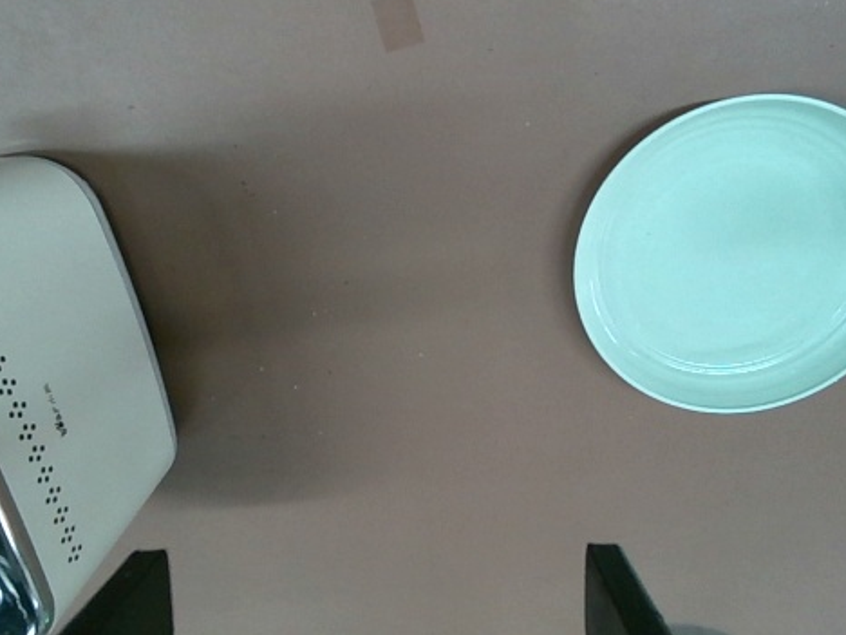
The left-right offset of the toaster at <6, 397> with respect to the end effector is 19.8cm to the left.
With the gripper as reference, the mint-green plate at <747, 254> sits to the right.
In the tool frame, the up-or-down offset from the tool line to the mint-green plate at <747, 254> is 6.5cm up.
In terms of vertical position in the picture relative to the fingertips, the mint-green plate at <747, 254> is further up.
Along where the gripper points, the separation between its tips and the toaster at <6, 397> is 18.0cm.
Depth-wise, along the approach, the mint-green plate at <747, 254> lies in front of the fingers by 26.9cm.
